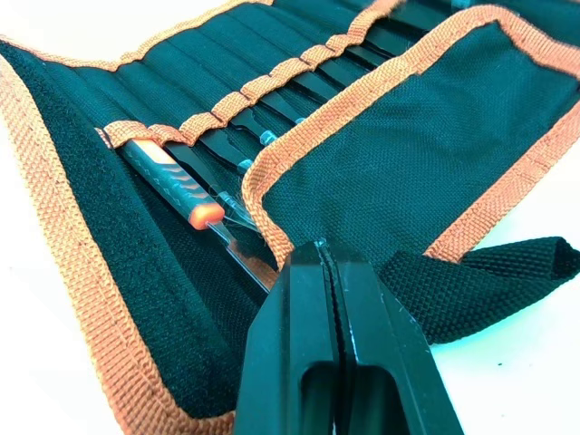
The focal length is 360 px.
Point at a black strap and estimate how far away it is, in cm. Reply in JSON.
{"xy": [479, 282], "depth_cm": 9.2}
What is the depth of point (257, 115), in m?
0.133
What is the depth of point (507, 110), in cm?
13.0
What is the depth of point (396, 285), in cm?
9.5
